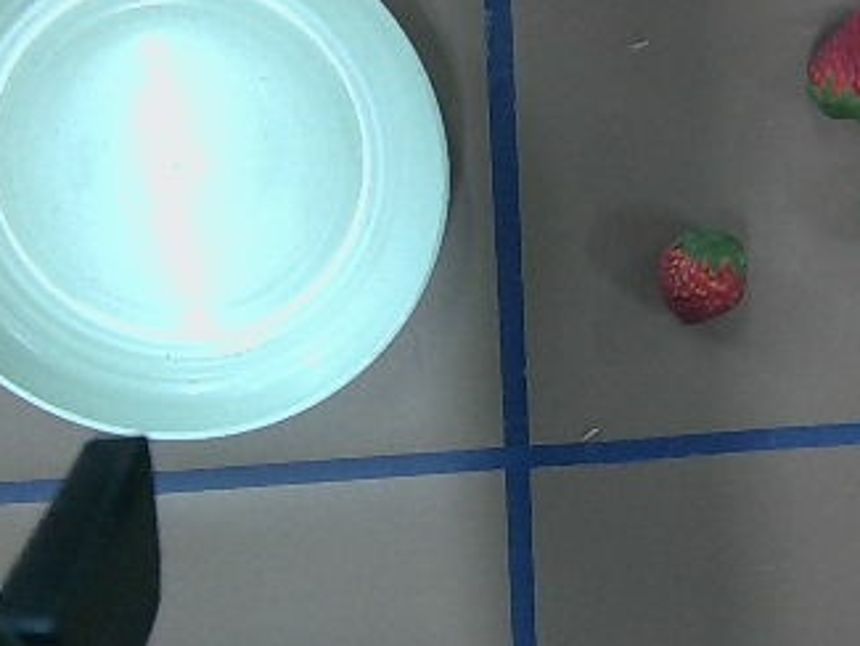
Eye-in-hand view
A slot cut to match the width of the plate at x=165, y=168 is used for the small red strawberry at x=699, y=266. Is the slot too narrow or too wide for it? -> too wide
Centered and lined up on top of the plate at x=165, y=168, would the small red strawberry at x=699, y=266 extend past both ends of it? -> no
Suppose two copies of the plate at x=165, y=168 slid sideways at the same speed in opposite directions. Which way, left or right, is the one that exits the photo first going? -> left
